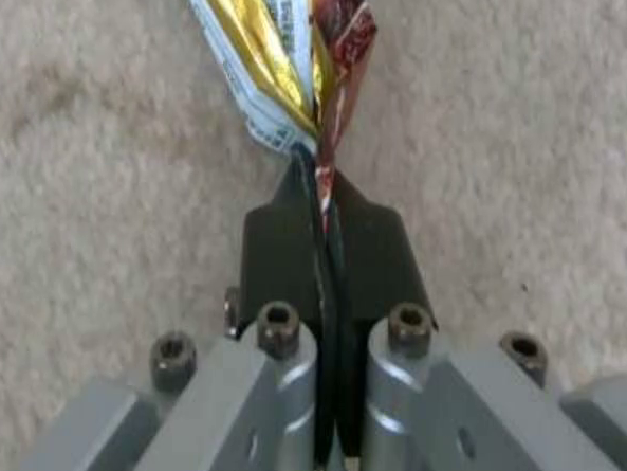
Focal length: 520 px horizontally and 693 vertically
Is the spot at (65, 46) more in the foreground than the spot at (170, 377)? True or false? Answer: False.
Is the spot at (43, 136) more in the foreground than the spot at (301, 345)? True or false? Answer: False.
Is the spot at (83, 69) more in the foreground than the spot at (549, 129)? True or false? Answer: True.
